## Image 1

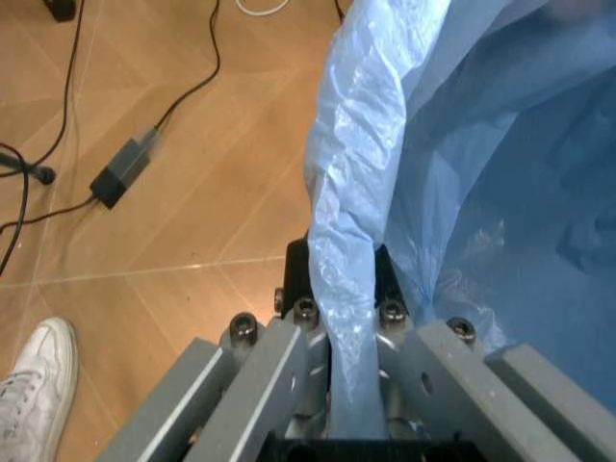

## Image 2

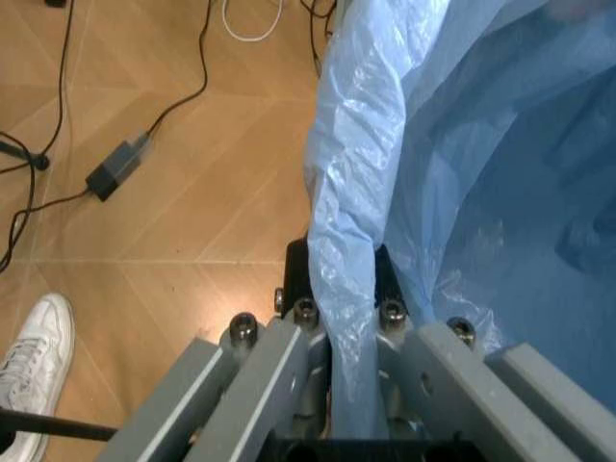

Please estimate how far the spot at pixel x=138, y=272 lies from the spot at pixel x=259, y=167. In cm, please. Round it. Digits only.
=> 37
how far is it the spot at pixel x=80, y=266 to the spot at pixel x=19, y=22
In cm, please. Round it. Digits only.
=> 63
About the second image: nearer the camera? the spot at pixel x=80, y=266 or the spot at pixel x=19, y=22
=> spot at pixel x=80, y=266
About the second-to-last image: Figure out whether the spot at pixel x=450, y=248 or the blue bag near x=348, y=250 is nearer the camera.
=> blue bag near x=348, y=250
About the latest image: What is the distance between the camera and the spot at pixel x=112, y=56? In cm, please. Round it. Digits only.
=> 91
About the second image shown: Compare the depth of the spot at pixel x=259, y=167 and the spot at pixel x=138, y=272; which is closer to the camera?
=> spot at pixel x=138, y=272
